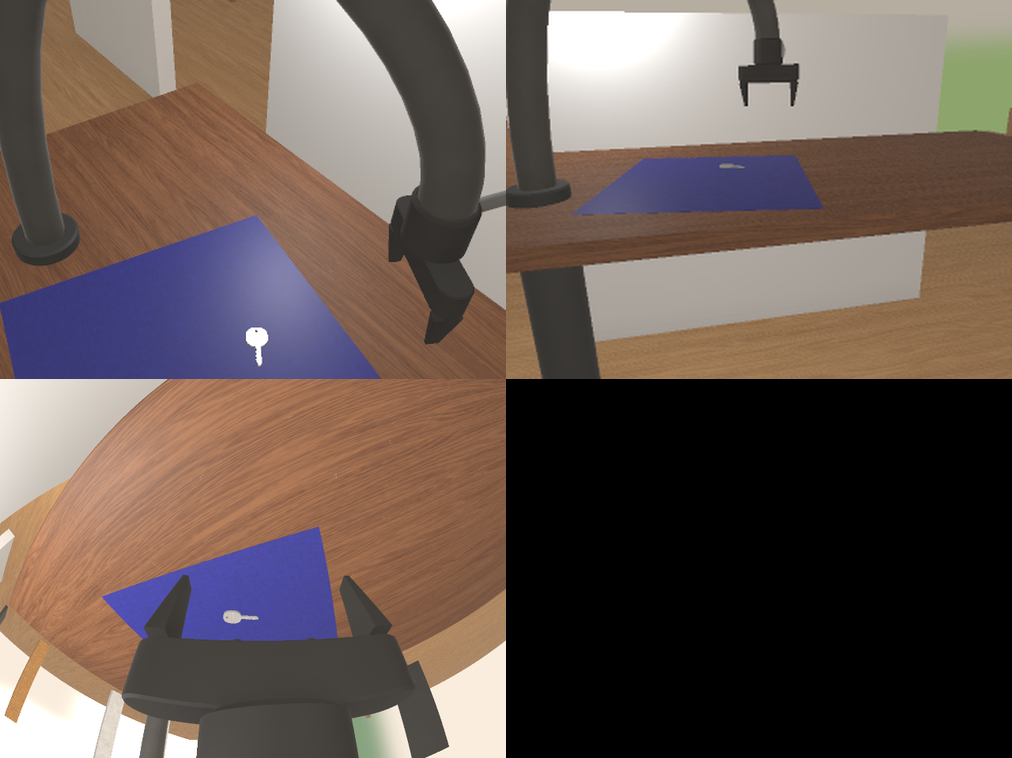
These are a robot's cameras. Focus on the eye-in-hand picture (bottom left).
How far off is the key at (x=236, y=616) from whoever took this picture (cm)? 33.2 centimeters.
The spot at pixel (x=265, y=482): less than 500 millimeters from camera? Yes.
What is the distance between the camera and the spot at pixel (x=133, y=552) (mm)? 265 millimeters.
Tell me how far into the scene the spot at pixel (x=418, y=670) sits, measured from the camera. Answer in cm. 191.9 centimeters.
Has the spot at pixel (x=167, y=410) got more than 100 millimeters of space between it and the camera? Yes.
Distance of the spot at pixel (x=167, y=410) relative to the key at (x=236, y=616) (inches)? 11.1 inches.
